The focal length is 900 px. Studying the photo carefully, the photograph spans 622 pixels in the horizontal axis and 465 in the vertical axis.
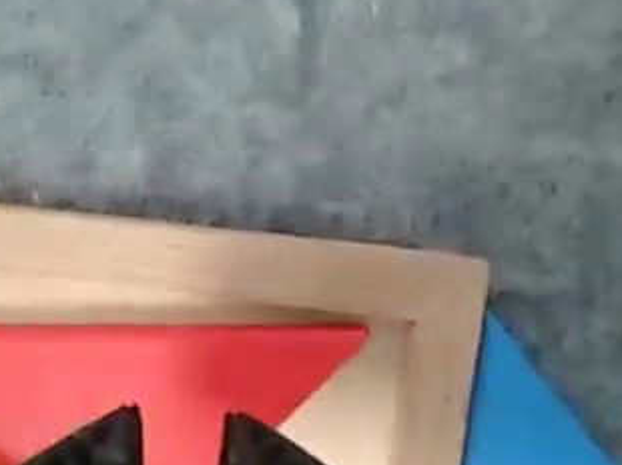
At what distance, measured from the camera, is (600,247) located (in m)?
0.14

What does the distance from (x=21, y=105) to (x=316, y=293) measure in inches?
2.25

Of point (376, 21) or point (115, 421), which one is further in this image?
point (376, 21)

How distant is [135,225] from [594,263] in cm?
7.0

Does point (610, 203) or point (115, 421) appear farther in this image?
point (610, 203)

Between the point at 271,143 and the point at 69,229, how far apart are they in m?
0.03

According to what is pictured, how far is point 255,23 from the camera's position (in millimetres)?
143

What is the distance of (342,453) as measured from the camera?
144 millimetres

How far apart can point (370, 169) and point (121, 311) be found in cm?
4.5

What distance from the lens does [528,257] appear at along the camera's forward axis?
14.4 cm

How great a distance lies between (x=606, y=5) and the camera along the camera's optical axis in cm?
14.2

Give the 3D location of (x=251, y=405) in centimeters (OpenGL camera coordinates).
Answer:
(-0.9, -2.6, -13.5)

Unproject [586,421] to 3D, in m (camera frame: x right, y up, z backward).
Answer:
(0.043, -0.030, -0.145)

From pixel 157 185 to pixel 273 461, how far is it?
5.2 cm

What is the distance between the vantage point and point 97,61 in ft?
0.47

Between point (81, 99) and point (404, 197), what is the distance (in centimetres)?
5.4

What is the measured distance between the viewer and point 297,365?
0.442ft

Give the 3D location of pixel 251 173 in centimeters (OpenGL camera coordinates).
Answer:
(-0.9, 0.9, -14.4)

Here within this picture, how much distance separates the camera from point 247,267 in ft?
0.44

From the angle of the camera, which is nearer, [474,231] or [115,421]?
[115,421]

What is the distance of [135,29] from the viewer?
0.14 meters
